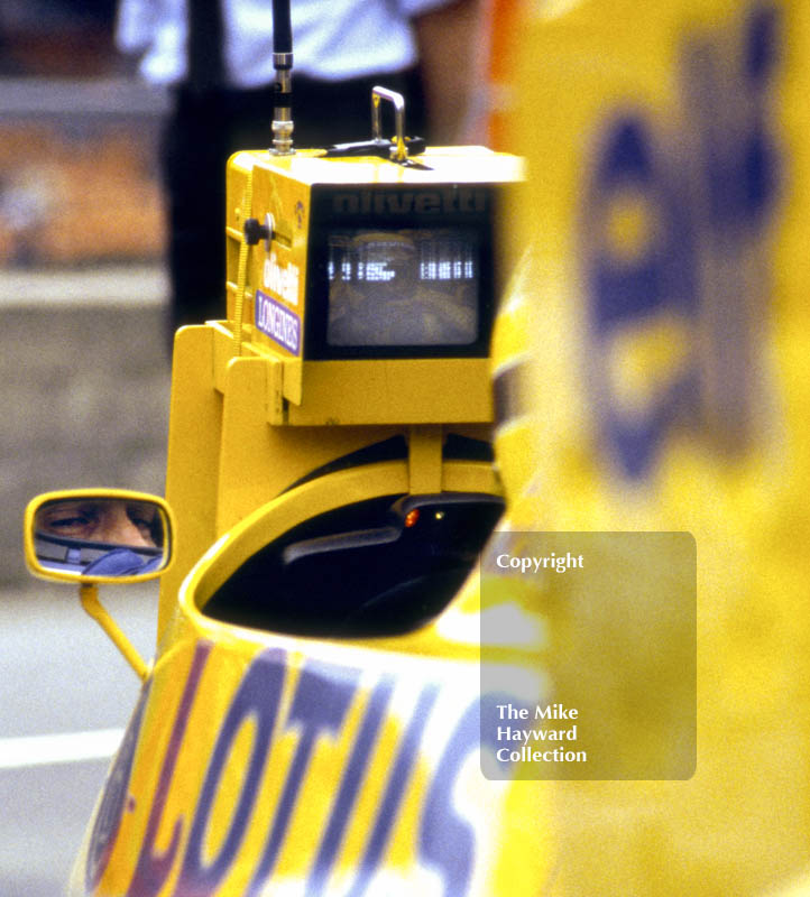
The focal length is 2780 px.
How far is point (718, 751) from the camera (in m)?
1.76
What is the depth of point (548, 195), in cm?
175.4
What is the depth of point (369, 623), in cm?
274.2
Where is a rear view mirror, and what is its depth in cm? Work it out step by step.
Position in the image: (98, 536)
Opposite edges: (25, 535), (172, 536)
Size in pixels = √((172 − 25)² + (536 − 535)²) = 147 px
Real size ≈ 14.5 cm
Depth = focal length × real size ÷ size in pixels = 2780 × 14.5 ÷ 147 = 274.2 cm
